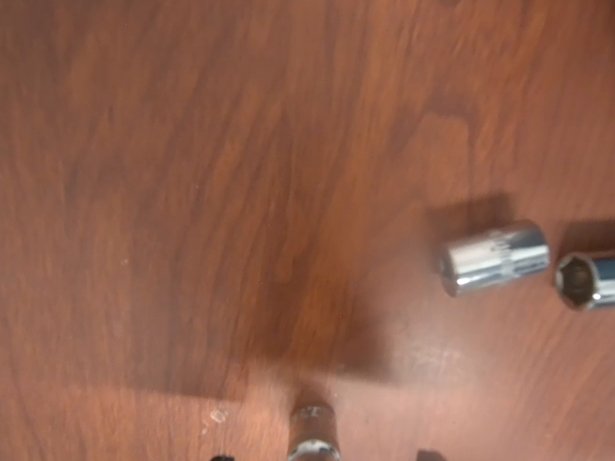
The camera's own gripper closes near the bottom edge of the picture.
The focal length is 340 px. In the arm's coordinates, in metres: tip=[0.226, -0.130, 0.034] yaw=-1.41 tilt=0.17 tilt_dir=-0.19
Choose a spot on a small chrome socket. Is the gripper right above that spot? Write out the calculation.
Small chrome socket: at (314, 459)
Where the gripper would land: (328, 422)
Offset right in the image ~ -0.005 m
Offset up in the image ~ -0.004 m
Image right, in the arm's axes = (cos(yaw), sin(yaw)) = (cos(-1.41), sin(-1.41)) = (0.160, -0.987)
Image up, in the arm's axes = (-sin(yaw), cos(yaw)) = (0.987, 0.160)
Move = offset right * image right + offset up * image up = -0.005 * (0.160, -0.987) + (-0.004) * (0.987, 0.160) = (-0.005, 0.004) m
Target = tip + move = (0.226, -0.130) + (-0.005, 0.004) = (0.221, -0.126) m
Length of the move = sqrt((-0.005)**2 + 0.004**2) = 0.006 m
Lined up (within 0.02 m)? 0.006 < 0.02, so yes
